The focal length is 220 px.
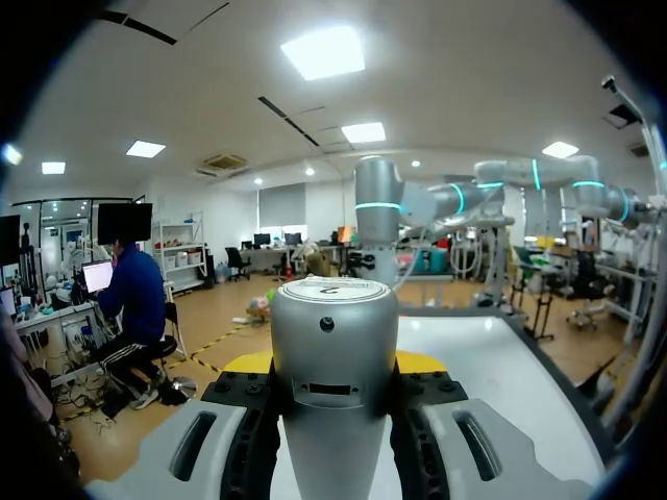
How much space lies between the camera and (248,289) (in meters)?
4.242

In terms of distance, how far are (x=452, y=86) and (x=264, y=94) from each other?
204.5cm

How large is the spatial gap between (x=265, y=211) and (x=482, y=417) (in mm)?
6112

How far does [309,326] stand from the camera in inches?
2.72

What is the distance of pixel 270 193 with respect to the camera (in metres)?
5.572

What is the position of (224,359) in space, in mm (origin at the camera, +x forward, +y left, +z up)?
(1656, 1037, -927)

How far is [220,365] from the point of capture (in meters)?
1.557

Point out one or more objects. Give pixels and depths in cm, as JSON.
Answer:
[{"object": "probe", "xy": [335, 345], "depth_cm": 6.8}]

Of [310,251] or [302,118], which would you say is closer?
[302,118]

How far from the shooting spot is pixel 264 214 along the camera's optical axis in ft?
18.602

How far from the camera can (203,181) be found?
14.374 feet

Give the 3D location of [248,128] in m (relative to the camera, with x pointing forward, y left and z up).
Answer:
(2.563, 1.287, 1.841)

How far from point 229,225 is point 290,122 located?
11.594 ft

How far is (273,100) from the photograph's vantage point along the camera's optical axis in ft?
6.465

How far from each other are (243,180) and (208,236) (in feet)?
5.221

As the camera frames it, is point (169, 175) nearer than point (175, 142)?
No

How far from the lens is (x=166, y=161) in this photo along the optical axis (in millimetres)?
2887

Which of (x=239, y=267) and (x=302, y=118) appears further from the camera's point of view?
(x=239, y=267)
